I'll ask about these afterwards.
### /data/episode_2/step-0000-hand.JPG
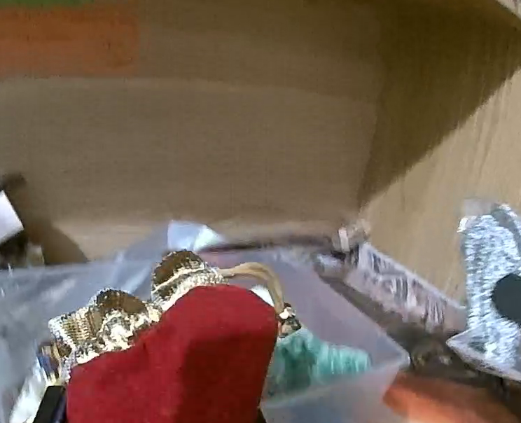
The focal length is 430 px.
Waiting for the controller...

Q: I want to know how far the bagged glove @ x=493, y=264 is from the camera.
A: 0.180 m.
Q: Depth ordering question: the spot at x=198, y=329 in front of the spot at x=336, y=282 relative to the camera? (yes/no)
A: Yes.
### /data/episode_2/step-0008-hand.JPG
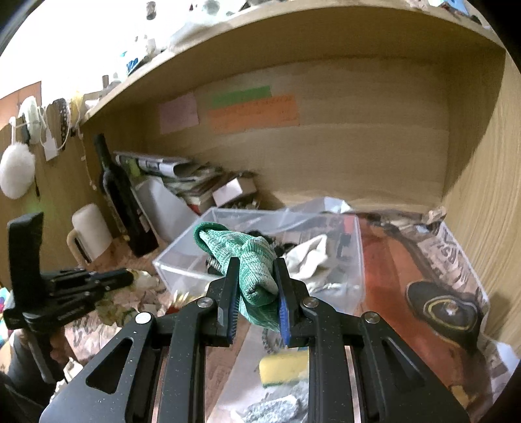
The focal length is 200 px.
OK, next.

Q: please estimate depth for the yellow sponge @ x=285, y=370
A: 0.136 m.
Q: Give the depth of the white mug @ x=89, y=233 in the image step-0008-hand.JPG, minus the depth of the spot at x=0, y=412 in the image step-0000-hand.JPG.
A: 0.191 m.
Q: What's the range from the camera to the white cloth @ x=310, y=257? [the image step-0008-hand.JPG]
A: 0.263 m.
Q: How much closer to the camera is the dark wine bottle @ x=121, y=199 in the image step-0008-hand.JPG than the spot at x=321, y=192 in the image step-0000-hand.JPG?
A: 0.196 m.
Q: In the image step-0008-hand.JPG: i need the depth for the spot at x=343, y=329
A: 0.065 m.
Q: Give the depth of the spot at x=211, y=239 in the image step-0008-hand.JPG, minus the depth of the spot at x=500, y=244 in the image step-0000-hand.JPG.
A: -0.042 m.
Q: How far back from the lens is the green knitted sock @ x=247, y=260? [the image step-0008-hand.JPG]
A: 0.109 m.
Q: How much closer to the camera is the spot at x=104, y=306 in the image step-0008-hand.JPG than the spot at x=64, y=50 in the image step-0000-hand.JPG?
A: 0.170 m.
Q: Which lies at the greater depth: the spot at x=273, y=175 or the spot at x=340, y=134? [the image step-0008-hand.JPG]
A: The spot at x=273, y=175.
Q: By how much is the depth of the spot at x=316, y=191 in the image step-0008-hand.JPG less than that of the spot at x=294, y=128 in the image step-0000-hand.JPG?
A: 0.082 m.
